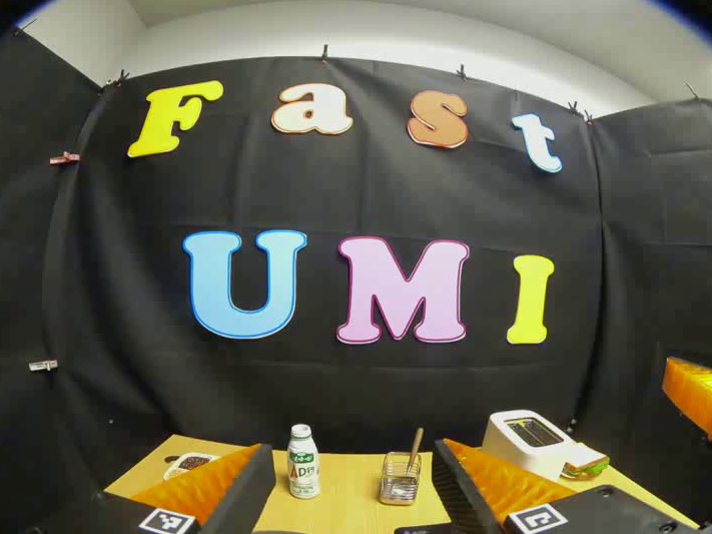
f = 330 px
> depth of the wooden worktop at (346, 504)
about 47.6 centimeters
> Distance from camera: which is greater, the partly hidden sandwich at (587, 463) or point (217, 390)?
point (217, 390)
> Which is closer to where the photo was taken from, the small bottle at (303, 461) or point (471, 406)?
the small bottle at (303, 461)
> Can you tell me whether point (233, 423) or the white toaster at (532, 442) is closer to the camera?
the white toaster at (532, 442)
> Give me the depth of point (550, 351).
about 78.5 centimeters
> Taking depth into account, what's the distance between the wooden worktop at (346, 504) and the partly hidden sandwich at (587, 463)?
about 53.3 centimeters
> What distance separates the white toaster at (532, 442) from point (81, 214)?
about 130.9 centimeters
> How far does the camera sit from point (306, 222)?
about 78.0 centimeters
